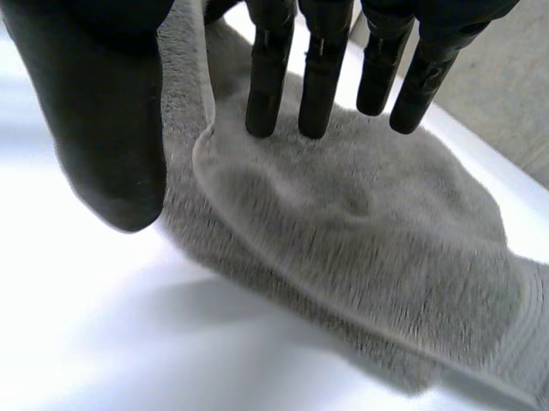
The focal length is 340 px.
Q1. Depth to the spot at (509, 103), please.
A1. 63.7 centimetres.

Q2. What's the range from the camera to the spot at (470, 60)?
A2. 69.1 centimetres.

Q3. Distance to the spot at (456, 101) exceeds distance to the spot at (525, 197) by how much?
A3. 17.6 centimetres.

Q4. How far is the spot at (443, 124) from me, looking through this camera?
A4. 66.7 centimetres.

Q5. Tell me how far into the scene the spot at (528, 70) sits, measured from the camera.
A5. 61.1 centimetres.

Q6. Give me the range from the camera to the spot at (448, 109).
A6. 73.2 centimetres.

